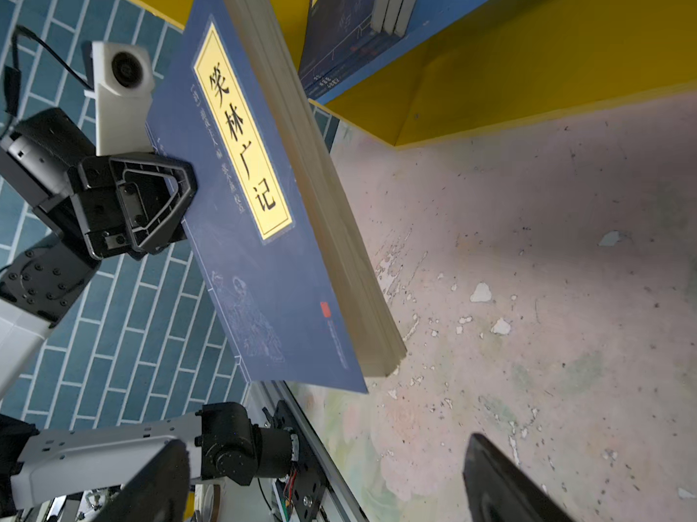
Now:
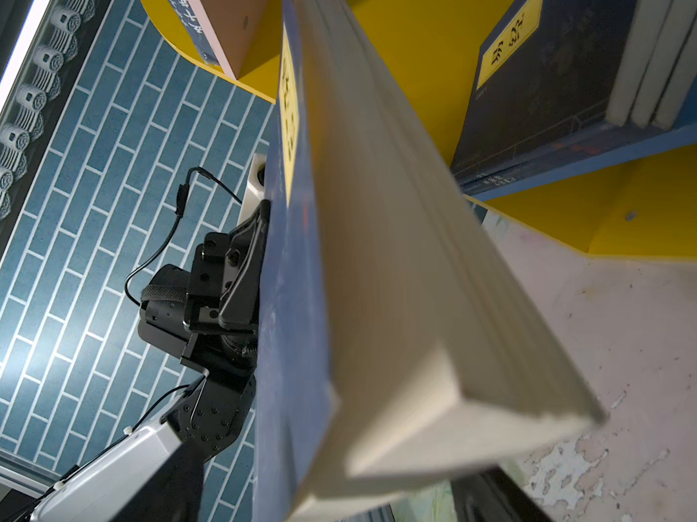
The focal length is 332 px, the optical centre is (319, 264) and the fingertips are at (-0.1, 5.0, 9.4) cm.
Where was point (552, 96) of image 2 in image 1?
[350, 13]
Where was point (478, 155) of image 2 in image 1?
[314, 61]
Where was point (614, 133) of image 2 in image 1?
[378, 39]
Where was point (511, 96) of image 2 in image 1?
[330, 13]
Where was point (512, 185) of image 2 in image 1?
[338, 87]
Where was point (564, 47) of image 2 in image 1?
out of view
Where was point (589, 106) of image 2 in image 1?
[365, 18]
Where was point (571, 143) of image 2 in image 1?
[360, 46]
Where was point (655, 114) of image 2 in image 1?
[395, 26]
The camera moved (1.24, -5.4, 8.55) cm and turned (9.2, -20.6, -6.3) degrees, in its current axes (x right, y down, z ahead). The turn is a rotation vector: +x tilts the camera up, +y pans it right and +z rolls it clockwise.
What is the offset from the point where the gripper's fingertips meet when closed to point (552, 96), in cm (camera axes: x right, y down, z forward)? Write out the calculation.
In image 1: (350, 13)
Lens distortion: small
Without the rotation = (350, 13) rotated by (-9.2, 20.6, 6.3) degrees = (496, 77)
Shift in x = 496 - 552 = -56 px
Pixels from centre = 496 - 319 = 177 px
Depth = (focal length * move right - pixels from centre * move ahead) / shift = (332 * 1.24 - 177 * 8.55) / (-56) = (411.68 - 1513.35) / (-56) = -1101.67 / (-56) = 19.7 cm
Right of the camera: about 13.8 cm
Down from the camera: about -9.3 cm
From the fingertips = (right, down, depth) - fingertips = (13.8, -9.3, 19.7) - (-0.1, 5.0, 9.4) = (13.9, -14.3, 10.3) cm
Would the fingertips close on that exact spot? no
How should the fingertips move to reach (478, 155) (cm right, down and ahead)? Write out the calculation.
In image 1: (314, 61)
Lens distortion: small, but non-square pixels can throw off triangulation
Depth by eye: about 27.3 cm
Right of the camera: about 13.0 cm
Down from the camera: about -8.4 cm
From the fingertips = (right, down, depth) - fingertips = (13.0, -8.4, 27.3) - (-0.1, 5.0, 9.4) = (13.1, -13.4, 17.9) cm
Would the fingertips close on that exact spot? no
